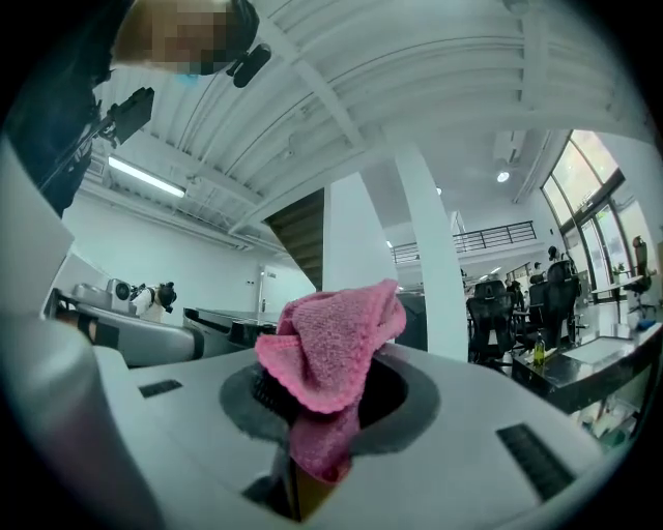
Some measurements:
estimated depth of the spot at pixel [209, 293]:
2.81 metres
further back: the spot at pixel [363, 270] or the spot at pixel [261, 306]:
the spot at pixel [261, 306]
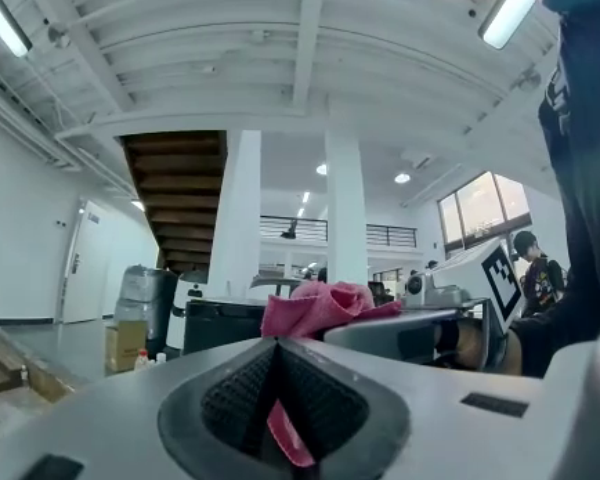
estimated depth of the spot at pixel [118, 150]:
1.85 metres
further back: the spot at pixel [350, 202] or the spot at pixel [80, 215]:
the spot at pixel [80, 215]
